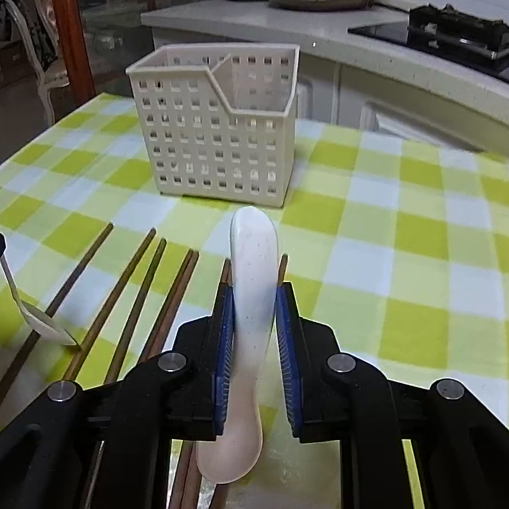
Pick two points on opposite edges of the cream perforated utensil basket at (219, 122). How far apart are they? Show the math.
True size ≈ 16.4 cm
Edges: (207, 198), (213, 43)
Size in the image = √((213 − 207)² + (198 − 43)²) = 155 px
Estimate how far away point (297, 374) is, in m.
0.078
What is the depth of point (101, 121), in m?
0.561
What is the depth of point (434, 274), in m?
0.284
